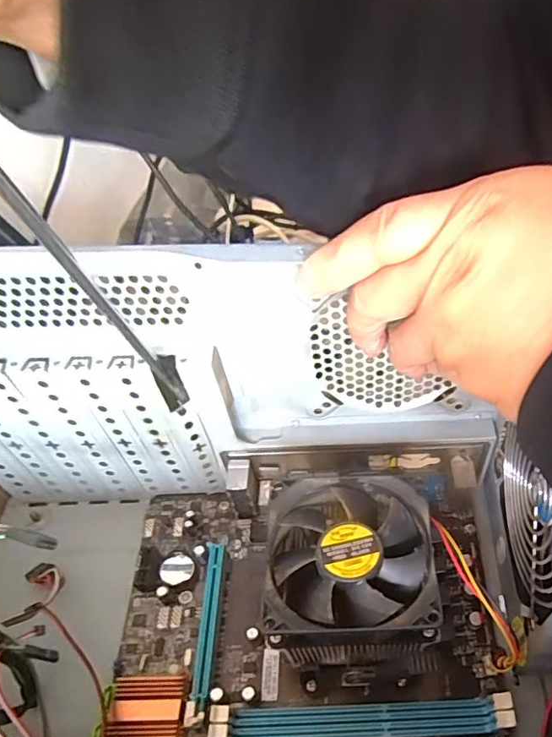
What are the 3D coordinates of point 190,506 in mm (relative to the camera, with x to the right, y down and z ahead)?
(-54, 91, 333)

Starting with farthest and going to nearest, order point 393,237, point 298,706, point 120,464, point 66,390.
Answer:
point 120,464 > point 66,390 > point 298,706 > point 393,237

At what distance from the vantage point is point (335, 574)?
0.22m

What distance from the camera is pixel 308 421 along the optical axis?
31.0 cm

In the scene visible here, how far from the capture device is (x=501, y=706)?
197 millimetres

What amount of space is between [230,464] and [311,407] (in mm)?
59

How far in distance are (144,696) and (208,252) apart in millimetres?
210

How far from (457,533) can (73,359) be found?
9.05 inches

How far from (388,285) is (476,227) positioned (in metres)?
0.04

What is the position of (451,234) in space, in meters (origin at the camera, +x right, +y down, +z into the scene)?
(0.060, -0.042, 0.180)

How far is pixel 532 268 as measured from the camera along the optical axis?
161 millimetres

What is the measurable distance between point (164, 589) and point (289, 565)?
0.308 feet

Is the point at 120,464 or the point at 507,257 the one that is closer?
the point at 507,257

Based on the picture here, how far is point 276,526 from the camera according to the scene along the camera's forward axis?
23.9 centimetres

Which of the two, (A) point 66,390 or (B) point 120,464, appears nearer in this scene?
(A) point 66,390

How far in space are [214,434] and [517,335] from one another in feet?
0.60

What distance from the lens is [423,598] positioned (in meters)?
0.20

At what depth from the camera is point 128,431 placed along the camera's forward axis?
0.30 meters

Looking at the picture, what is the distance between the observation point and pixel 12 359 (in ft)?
0.94

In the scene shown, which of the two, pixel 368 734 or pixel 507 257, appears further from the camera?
pixel 368 734

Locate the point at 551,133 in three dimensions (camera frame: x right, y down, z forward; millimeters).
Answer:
(109, -87, 214)

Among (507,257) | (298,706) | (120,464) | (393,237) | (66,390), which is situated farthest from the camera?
(120,464)

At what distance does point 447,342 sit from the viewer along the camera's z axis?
18.6cm
